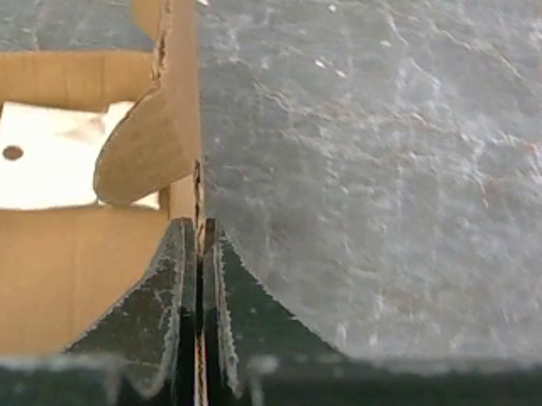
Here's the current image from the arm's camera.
depth of pixel [390, 158] -> Seen from the camera, pixel [390, 158] lies at a depth of 28.8 cm.
what is distance of pixel [70, 136] to the camera -> The z-distance from the camera to pixel [70, 136] is 25.8 cm.
What's the length of the vector from pixel [70, 136] to pixel [305, 137]? -> The 3D distance between pixel [70, 136] and pixel [305, 137] comes to 9.8 cm.
Pixel [90, 219] is less than 18 cm from camera, true? -> No.
Tell me the distance from the viewpoint to pixel [114, 224]. -> The depth of pixel [114, 224] is 24.8 cm.
Depth estimate for pixel [287, 256], please. -> The camera sees pixel [287, 256] at a depth of 26.4 cm.
Camera-to-pixel [515, 349] range? -> The depth of pixel [515, 349] is 26.5 cm.
How long would a straight line from pixel [90, 219] to pixel [114, 224] be? -> A straight line from pixel [90, 219] to pixel [114, 224] would be 0.9 cm long.
